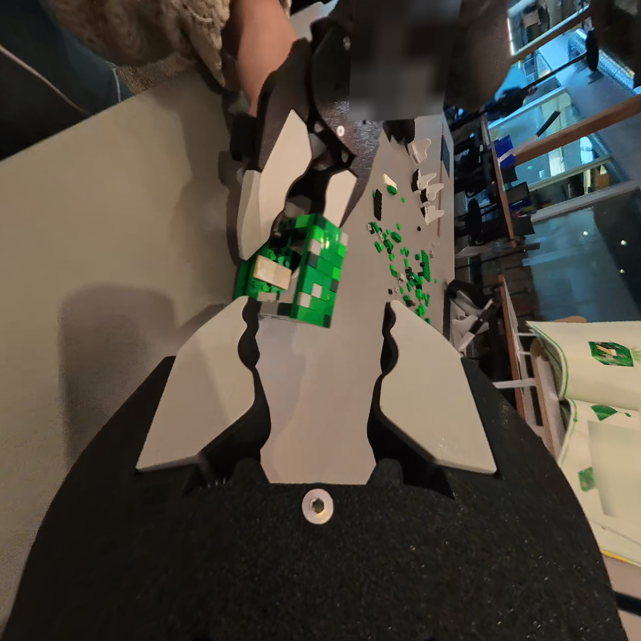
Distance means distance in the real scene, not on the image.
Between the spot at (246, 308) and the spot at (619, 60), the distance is 7202 millimetres.
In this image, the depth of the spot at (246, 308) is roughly 114 millimetres.
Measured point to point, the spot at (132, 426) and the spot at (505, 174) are 5134 millimetres apart.
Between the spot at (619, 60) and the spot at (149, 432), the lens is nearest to the spot at (149, 432).
